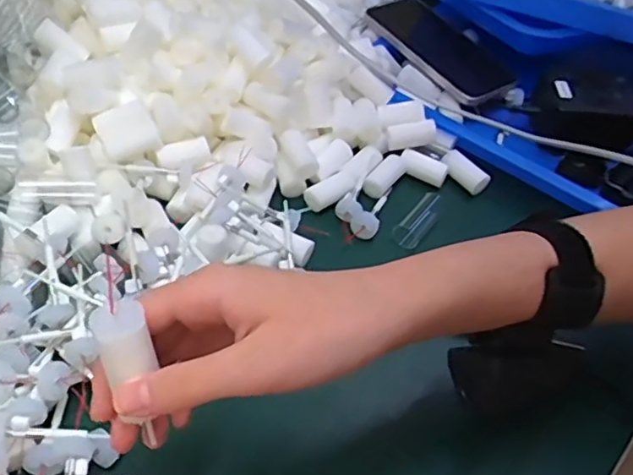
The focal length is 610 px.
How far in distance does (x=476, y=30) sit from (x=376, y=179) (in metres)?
0.255

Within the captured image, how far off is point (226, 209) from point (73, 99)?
0.138 meters

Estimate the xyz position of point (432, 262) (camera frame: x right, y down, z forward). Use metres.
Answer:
(0.052, 0.011, 0.275)

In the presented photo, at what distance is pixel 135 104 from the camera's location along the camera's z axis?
469mm

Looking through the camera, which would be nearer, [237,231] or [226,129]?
[237,231]

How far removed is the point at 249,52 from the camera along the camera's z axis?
50.3 cm

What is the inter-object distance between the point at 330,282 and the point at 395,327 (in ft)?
0.106

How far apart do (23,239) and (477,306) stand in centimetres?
28.9

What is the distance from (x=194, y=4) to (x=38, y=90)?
0.159m

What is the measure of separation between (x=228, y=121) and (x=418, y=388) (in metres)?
0.256

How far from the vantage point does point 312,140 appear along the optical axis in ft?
1.717

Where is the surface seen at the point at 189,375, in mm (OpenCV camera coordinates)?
(-49, 53, 232)

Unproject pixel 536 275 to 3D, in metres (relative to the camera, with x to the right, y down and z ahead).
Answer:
(0.103, 0.018, 0.286)

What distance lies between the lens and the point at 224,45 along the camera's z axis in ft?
1.685

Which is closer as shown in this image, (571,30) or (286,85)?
(286,85)

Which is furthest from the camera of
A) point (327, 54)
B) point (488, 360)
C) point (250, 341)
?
point (327, 54)

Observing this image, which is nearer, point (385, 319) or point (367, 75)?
point (385, 319)

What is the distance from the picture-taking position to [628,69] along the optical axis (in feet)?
2.195

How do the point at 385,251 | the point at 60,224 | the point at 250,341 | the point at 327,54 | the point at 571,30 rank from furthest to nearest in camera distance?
the point at 571,30, the point at 327,54, the point at 385,251, the point at 60,224, the point at 250,341

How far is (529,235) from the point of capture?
0.990 feet

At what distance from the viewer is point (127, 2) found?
0.503 metres

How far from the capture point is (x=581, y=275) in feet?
0.968

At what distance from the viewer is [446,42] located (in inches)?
25.34
